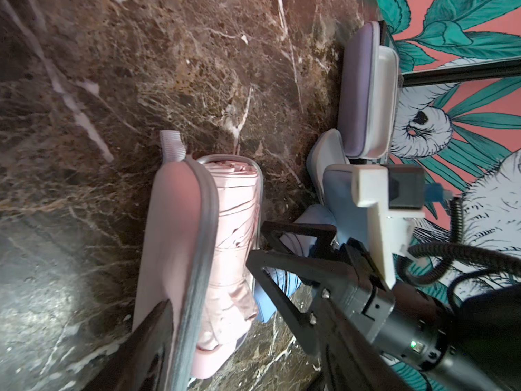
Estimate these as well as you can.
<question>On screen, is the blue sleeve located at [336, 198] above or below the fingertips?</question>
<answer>above</answer>
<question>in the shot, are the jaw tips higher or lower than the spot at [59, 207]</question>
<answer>lower</answer>
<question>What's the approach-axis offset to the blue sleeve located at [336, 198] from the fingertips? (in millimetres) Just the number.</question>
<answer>196</answer>
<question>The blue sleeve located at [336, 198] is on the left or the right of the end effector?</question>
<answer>right</answer>
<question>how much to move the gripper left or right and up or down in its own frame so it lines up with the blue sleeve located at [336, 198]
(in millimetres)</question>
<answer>right by 123 and down by 71</answer>
